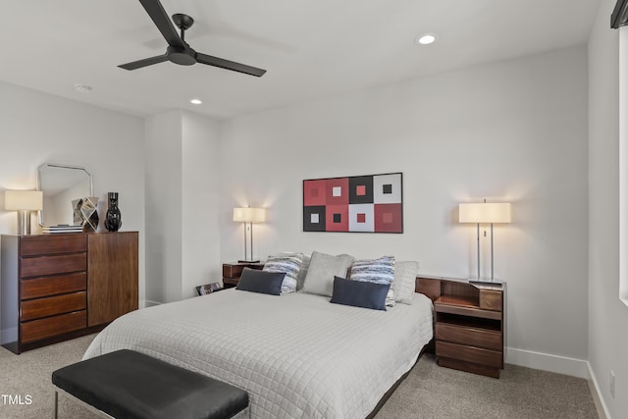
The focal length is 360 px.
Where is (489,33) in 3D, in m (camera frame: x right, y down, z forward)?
(1.40, -1.40, 2.86)

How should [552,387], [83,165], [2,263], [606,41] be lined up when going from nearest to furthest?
[606,41], [552,387], [2,263], [83,165]

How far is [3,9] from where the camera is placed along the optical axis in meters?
2.49

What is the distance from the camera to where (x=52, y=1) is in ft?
7.88

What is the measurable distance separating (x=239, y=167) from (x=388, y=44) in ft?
9.24

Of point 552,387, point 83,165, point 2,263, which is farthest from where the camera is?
point 83,165

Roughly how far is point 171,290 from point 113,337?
2327 millimetres

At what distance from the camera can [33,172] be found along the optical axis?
4.10 metres

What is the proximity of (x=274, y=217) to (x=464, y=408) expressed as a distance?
121 inches

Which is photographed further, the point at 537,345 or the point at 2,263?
the point at 2,263

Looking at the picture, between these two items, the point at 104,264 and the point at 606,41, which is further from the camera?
the point at 104,264

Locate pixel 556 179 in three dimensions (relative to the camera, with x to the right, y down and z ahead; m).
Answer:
(2.10, -0.26, 3.09)

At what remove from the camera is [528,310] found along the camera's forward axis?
321cm

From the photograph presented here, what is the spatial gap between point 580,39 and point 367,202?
2.34 m

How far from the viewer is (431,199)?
3666 millimetres

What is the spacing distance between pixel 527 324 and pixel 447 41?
8.41 ft

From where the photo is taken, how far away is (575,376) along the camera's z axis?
2982 mm

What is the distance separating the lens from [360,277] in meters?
3.27

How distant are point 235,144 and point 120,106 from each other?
1548 mm

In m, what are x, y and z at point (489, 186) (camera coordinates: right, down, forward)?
(1.65, -0.21, 3.38)

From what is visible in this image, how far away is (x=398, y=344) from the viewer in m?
2.46

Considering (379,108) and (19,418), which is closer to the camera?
(19,418)

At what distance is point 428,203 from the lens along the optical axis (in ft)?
12.1
